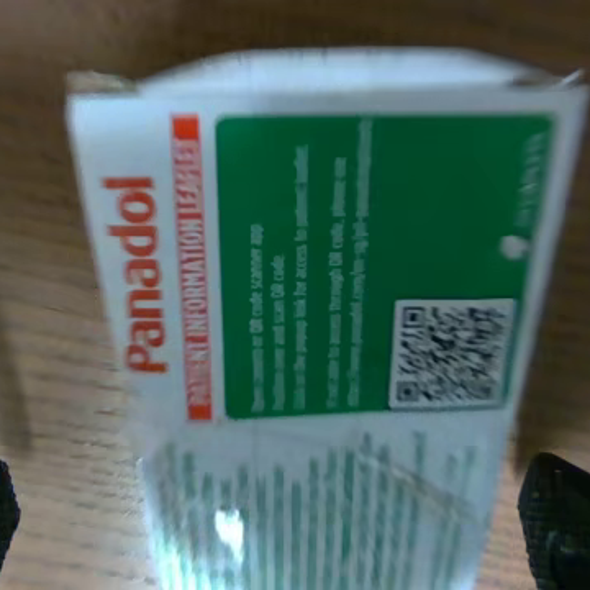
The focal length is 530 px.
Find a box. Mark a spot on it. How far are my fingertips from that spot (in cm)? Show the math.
Where the fingertips would meet: at (247, 485), depth ≈ 9.5 cm
Box: at (325, 186), depth ≈ 5.3 cm
Forward = object depth - fingertip depth = 5.3 - 9.5 = -4.2 cm
Right of the fingertips ≈ 0.8 cm
Down from the fingertips ≈ -4.5 cm
Straight-line distance = sqrt(forward^2 + right^2 + down^2) = sqrt((-4.2)^2 + 0.8^2 + (-4.5)^2) = 6.2 cm
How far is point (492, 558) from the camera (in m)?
0.11
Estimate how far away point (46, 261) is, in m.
0.09
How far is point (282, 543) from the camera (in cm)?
6.8
